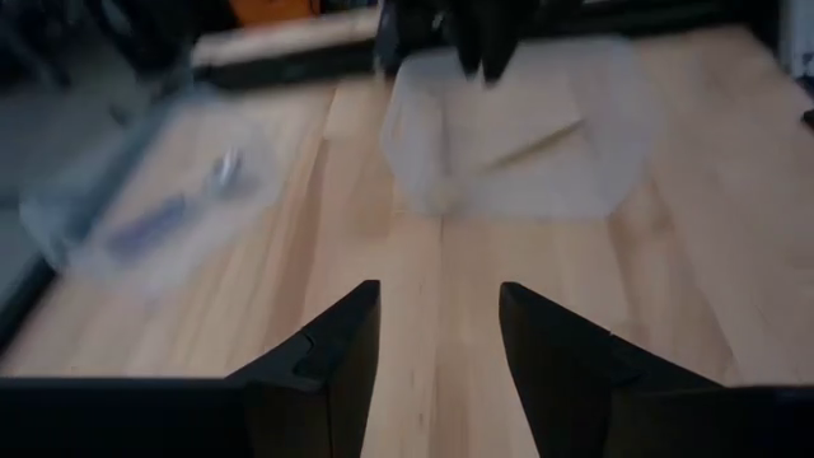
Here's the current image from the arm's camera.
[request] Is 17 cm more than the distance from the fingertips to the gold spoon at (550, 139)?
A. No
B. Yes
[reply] A
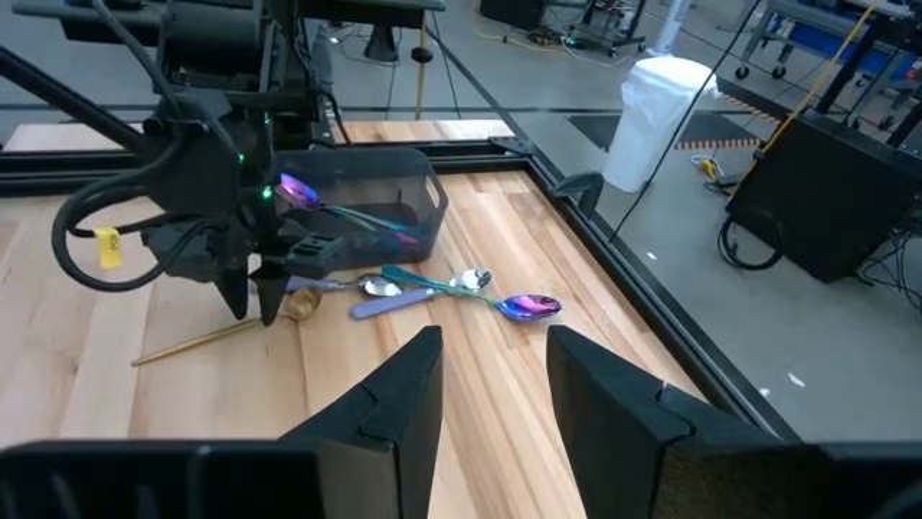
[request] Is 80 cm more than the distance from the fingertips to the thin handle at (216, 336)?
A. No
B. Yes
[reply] B
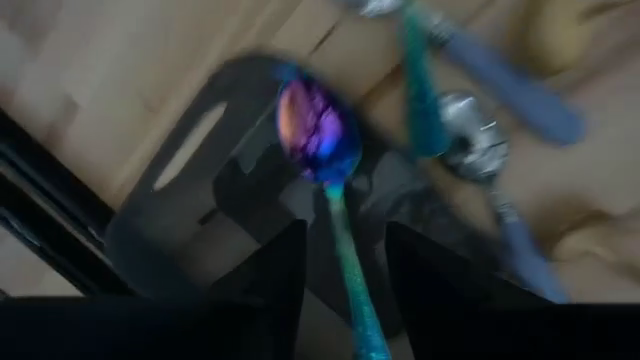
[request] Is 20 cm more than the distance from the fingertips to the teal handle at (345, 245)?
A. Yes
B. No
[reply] A
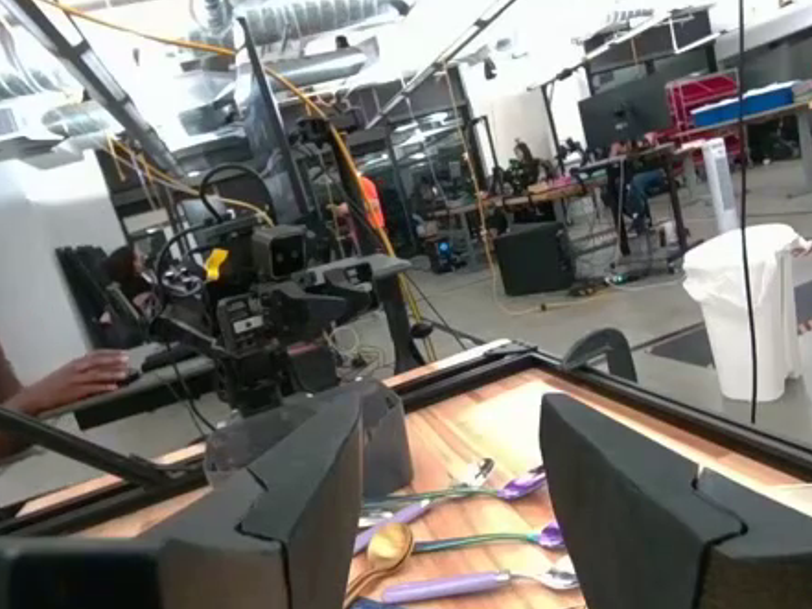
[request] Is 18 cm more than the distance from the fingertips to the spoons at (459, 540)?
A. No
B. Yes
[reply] A
